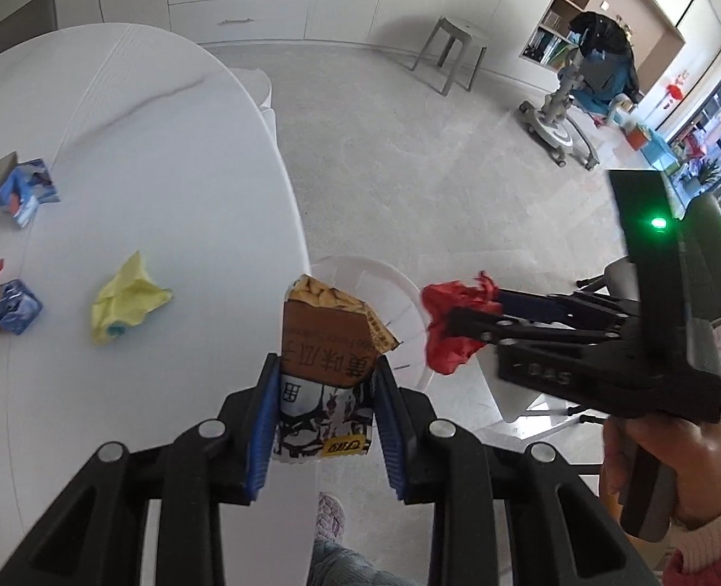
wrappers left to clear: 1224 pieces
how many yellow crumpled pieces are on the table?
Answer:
Just one
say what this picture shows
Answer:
Two black grippers are holding a brown packet and a crumpled red item beside a white table with crumpled wrappers on it.
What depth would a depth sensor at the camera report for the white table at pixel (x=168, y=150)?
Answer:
9.7 inches
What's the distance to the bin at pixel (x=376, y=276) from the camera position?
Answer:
20.9 inches
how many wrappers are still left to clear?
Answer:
There are 1224 pieces left to clear.
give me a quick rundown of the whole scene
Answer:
A black gripper holds a brown packet with Chinese text near the edge of a white table, with a round white container below it. A second hand-held gripper on the right holds something red and crumpled, and yellow and blue crumpled wrappers lie on the table. Behind is a room with a pale floor, a grey stool and a desk chair with dark clothing on it.
